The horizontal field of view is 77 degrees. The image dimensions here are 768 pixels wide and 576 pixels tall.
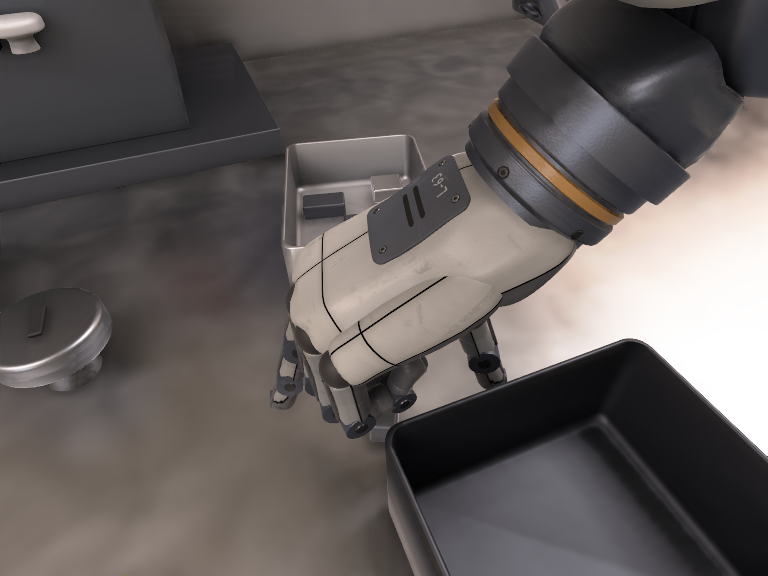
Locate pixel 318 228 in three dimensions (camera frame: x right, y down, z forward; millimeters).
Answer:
(-58, -53, 428)

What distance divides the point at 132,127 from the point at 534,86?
1.602 feet

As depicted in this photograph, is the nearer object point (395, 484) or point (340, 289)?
point (340, 289)

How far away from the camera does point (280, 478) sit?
10.37 inches

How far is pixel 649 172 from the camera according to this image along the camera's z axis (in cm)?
13.1

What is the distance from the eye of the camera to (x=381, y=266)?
6.59 inches

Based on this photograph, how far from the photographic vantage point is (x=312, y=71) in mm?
729

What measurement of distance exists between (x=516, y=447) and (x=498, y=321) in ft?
0.33

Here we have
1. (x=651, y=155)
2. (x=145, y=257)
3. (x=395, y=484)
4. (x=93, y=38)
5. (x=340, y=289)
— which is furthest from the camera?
(x=93, y=38)

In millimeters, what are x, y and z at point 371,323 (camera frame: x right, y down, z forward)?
(-4, 12, 163)

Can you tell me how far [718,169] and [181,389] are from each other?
534mm

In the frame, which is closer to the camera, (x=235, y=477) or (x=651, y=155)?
(x=651, y=155)

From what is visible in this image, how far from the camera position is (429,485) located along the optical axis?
0.25m

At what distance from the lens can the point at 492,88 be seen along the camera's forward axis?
660mm

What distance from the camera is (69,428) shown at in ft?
0.95

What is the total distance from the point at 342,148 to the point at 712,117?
35.9 cm

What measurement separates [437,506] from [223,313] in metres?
0.21

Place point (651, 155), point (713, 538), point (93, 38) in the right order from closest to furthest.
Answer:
point (651, 155) → point (713, 538) → point (93, 38)

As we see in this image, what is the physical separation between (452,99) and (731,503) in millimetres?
550

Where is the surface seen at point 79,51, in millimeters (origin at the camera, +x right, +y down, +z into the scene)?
(-281, -218, 443)

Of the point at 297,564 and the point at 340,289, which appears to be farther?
the point at 297,564

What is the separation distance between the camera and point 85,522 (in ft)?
0.82

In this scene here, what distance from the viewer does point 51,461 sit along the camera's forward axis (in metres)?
0.28
